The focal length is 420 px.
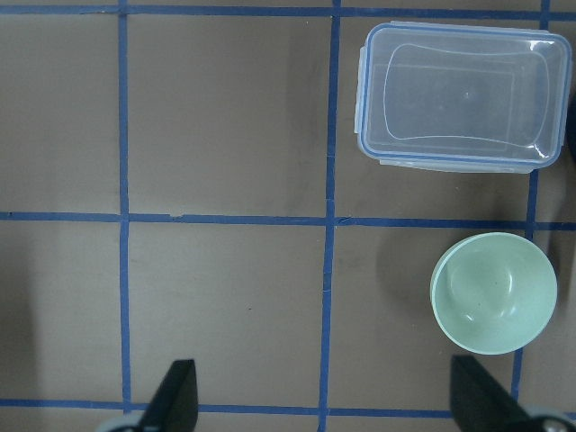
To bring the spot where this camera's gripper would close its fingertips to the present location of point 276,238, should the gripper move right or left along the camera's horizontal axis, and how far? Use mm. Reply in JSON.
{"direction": "left", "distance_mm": 28}

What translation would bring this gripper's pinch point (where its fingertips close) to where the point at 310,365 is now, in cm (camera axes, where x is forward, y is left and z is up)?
(35.7, -1.3, -12.7)

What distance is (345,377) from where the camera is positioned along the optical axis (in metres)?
0.518

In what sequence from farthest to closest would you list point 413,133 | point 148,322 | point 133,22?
point 148,322 > point 133,22 > point 413,133

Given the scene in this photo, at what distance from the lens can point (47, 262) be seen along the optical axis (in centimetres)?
50.8

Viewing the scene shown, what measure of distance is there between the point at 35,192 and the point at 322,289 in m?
0.363

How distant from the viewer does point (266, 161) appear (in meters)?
0.492

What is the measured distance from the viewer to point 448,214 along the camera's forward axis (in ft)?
1.625

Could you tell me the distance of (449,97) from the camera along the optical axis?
41.7 cm

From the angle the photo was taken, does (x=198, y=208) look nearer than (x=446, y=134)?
No

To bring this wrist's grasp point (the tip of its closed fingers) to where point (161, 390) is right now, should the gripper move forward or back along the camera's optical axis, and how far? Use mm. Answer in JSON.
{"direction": "back", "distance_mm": 36}

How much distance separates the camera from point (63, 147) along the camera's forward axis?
49.3cm

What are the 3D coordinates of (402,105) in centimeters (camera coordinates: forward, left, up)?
(41.3, -11.1, 10.9)

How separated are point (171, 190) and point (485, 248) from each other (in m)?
0.372

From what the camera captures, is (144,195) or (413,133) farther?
(144,195)

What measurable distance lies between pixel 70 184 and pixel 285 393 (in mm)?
364

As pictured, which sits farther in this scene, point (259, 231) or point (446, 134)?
point (259, 231)

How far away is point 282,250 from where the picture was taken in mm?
502

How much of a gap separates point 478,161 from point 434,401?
0.999ft

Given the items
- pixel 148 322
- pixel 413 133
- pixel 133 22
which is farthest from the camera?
pixel 148 322

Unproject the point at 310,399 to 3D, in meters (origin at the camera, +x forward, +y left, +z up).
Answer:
(0.521, -0.025, -0.228)

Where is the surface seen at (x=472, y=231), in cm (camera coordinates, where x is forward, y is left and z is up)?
(49.7, -21.6, -1.9)

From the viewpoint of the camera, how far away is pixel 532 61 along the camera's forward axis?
41.1cm

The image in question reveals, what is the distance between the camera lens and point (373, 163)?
1.609ft

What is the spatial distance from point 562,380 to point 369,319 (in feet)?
0.830

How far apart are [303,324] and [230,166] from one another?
0.688ft

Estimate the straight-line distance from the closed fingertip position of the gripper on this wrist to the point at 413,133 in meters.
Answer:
0.310
